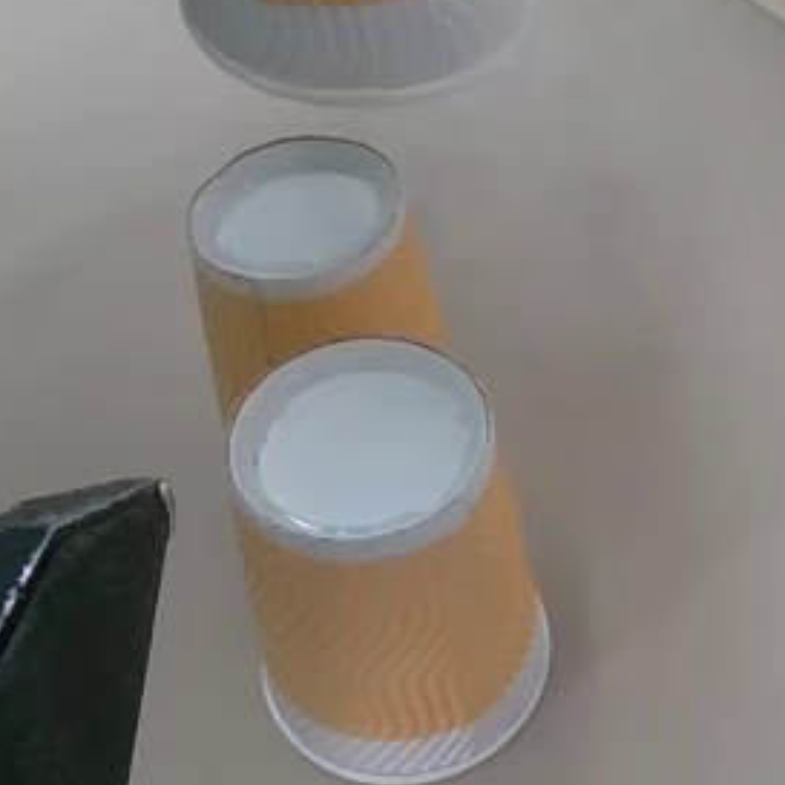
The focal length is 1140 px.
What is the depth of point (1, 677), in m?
0.06
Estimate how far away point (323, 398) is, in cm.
21.7
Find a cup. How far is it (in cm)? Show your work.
Pixel: (389, 582)
Edge pixels: (247, 582), (520, 541)
Apparent span = √((520 - 247)² + (582 - 541)²) = 276 px
Real span ≈ 5.6 cm
Depth = focal length · real span / apparent span = 1140 · 5.6 / 276 = 23.1 cm
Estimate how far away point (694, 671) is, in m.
0.27
